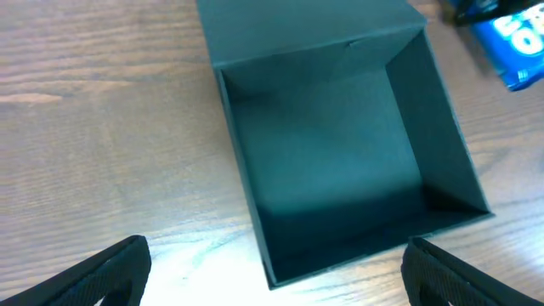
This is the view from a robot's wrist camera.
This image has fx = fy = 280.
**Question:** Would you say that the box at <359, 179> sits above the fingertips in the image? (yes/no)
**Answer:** Yes.

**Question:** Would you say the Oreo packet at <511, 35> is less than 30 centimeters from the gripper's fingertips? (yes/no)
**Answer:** No.

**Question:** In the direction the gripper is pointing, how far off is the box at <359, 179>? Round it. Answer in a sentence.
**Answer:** Depth-wise, along the approach, the box at <359, 179> lies in front of the fingers by 0.19 meters.

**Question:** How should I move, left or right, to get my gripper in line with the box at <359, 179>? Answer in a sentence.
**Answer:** To line up with the box at <359, 179>, the gripper must shift right.

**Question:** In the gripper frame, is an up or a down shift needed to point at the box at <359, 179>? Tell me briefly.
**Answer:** It's down.

